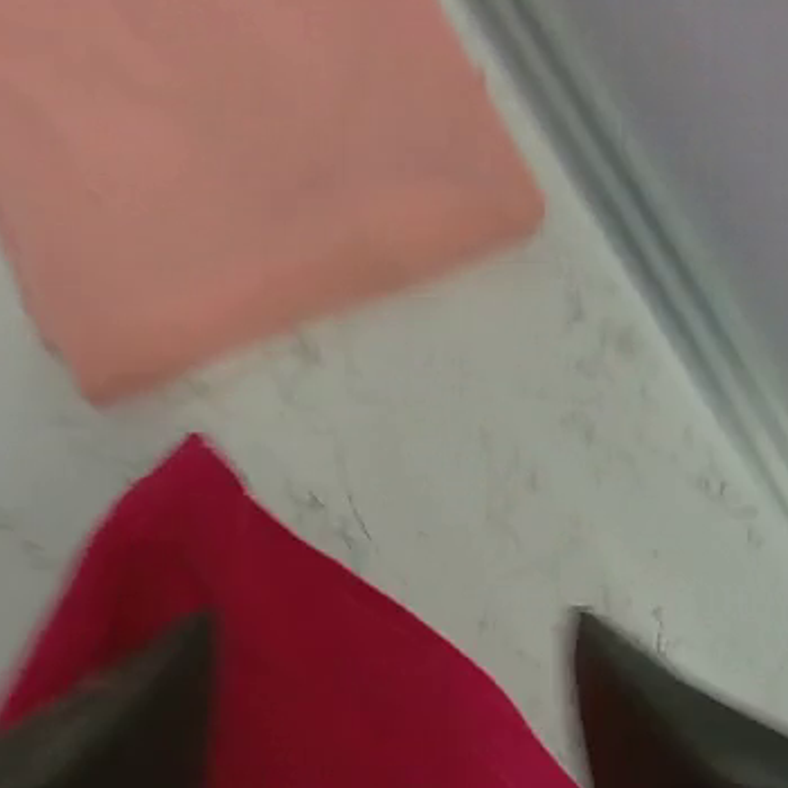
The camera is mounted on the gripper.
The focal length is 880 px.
**Question:** To get the folded salmon pink t-shirt at column 203, row 154 out of the picture by the shortest sideways route, do I slide it left or right?
**Answer:** left

**Question:** Would a person facing the camera need to reach to their right to get the folded salmon pink t-shirt at column 203, row 154?
**Answer:** yes

